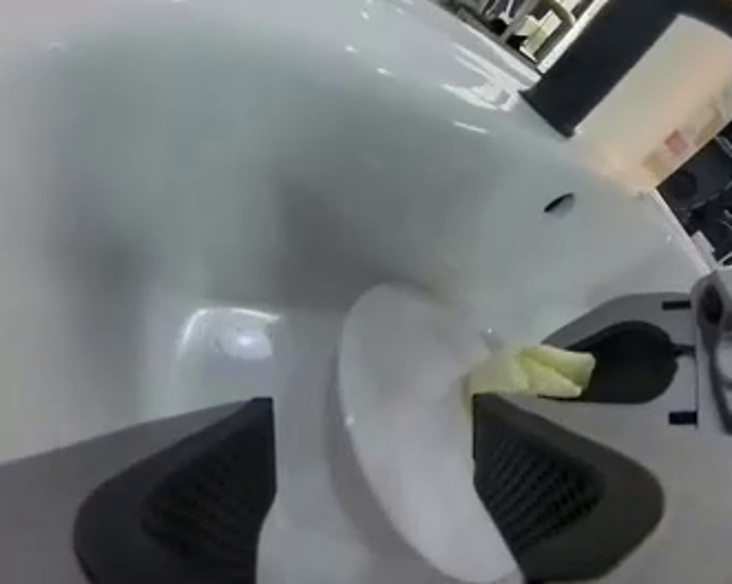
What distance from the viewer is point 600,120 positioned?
0.21 meters

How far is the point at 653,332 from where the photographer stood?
149 mm

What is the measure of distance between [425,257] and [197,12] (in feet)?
0.54

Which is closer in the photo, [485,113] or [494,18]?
[485,113]

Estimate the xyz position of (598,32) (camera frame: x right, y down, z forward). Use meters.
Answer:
(0.138, -0.148, 0.135)

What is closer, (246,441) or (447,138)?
(246,441)

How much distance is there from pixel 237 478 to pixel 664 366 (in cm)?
19.7

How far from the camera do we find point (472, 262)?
8.37 inches

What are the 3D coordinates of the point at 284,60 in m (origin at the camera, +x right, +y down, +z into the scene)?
(-0.029, -0.078, 0.095)

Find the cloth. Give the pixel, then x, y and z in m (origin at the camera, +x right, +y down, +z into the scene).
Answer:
(534, 372), at (0.089, 0.045, 0.167)

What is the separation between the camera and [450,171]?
0.503 ft

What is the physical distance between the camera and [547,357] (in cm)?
16.6

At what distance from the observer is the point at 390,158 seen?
0.14 m

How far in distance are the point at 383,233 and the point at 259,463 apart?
124 millimetres

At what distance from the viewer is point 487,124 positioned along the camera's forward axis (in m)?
0.14

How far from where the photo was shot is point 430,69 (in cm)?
12.7

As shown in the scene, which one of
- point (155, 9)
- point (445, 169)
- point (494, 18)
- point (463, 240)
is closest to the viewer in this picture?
point (155, 9)

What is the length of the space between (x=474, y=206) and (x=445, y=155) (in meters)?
0.04
